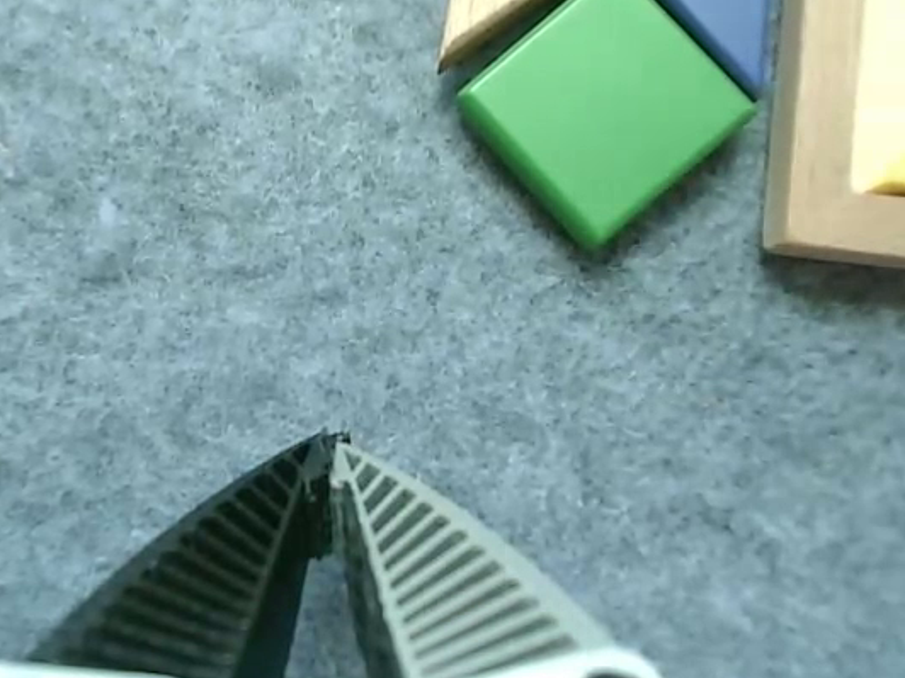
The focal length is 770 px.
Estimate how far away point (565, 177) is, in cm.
12.6
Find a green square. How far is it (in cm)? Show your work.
Position in the image: (604, 102)
Endpoints: (521, 179), (684, 32)
Apparent size = √((684 - 521)² + (179 - 32)²) = 219 px
Real size ≈ 3.6 cm
Distance from the camera = focal length × real size / apparent size = 770 × 3.6 / 219 = 12.7 cm
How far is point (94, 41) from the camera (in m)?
0.142
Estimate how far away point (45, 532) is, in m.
0.134
